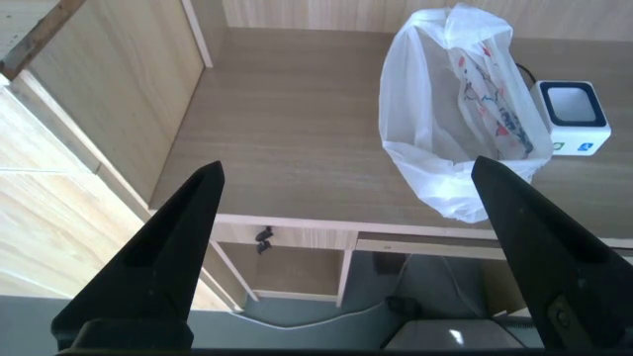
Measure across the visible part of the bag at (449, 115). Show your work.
True size ≈ 20.7 cm
Edges: (381, 139), (526, 89)
Size in the image = √((526 - 381)² + (139 - 89)²) = 153 px
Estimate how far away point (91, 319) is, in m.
0.070
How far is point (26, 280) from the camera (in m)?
0.800
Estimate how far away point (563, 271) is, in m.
0.082
